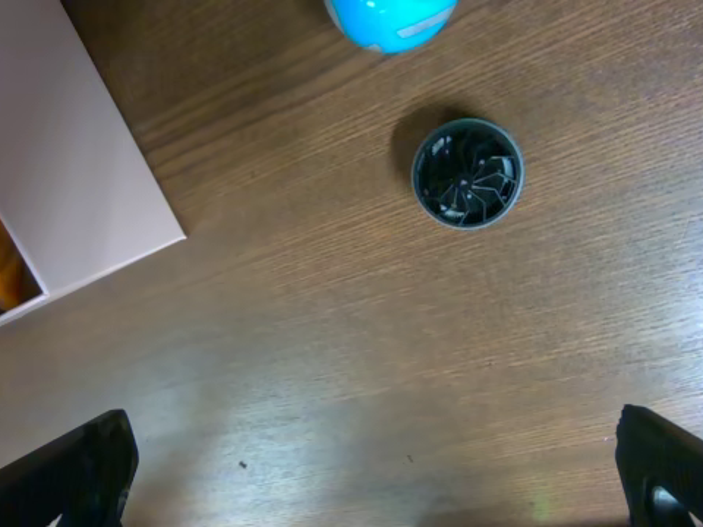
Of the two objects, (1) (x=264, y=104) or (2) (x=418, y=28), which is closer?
(2) (x=418, y=28)

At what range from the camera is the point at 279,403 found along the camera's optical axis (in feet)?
1.114

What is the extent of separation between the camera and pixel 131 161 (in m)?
0.294

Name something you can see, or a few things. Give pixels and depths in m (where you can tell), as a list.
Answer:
- black disc [469, 174]: 0.224 m
- blue ball [390, 16]

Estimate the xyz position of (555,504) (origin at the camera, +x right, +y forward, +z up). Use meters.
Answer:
(0.131, 0.298, -0.154)

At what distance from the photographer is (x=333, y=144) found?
0.874ft

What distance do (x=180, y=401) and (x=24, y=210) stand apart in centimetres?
19.5

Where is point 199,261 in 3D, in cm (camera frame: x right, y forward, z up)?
(-10.1, 32.0, 0.1)

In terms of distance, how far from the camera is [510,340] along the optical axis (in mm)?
273

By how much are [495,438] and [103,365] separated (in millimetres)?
302

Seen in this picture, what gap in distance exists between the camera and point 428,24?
196mm

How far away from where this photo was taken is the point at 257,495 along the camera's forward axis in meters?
0.378

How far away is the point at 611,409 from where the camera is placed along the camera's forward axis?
0.878ft

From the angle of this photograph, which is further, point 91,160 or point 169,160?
point 169,160

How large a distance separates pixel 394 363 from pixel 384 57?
17.9 centimetres

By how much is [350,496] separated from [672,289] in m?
0.255

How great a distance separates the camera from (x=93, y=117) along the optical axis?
0.915ft

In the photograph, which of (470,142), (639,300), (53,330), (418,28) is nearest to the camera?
(418,28)
